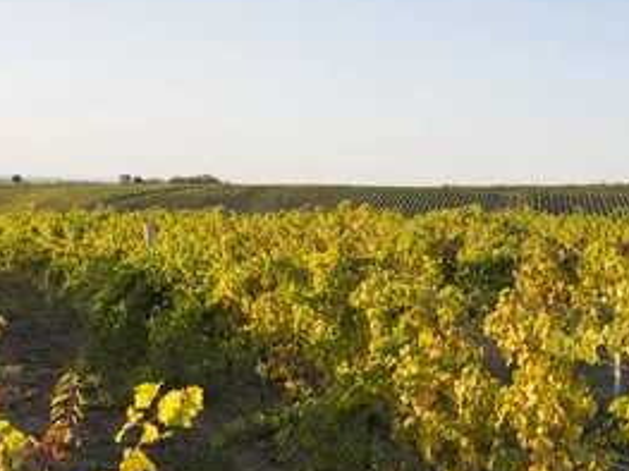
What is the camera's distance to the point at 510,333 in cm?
517

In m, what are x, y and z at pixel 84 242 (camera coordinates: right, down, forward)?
(-3.95, 0.17, 15.46)

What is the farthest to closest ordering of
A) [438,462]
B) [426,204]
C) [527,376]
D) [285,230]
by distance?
[426,204]
[285,230]
[438,462]
[527,376]

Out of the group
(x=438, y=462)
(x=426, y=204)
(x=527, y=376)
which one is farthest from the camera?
(x=426, y=204)

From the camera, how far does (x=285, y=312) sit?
780cm

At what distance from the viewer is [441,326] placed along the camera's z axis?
5902mm

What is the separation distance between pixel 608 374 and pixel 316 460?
17.7 ft

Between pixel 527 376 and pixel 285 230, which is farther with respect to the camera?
pixel 285 230

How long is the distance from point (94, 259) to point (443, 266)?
4920mm

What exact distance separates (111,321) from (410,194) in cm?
4940

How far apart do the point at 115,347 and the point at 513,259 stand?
5.41 m

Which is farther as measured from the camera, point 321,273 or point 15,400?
point 15,400

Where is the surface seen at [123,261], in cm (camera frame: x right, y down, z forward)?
(-237, 36, 1105)

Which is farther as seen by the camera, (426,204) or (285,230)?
(426,204)

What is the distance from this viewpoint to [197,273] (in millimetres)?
9330

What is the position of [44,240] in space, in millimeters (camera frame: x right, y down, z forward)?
(-5193, 145, 17352)

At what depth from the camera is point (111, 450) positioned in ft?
25.6

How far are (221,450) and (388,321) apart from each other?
7.31ft

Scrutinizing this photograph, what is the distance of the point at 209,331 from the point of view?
9251mm

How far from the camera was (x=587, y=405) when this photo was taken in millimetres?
4734

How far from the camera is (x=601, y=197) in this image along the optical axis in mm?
56920

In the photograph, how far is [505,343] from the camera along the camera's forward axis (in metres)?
5.20

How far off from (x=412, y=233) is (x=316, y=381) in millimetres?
5556
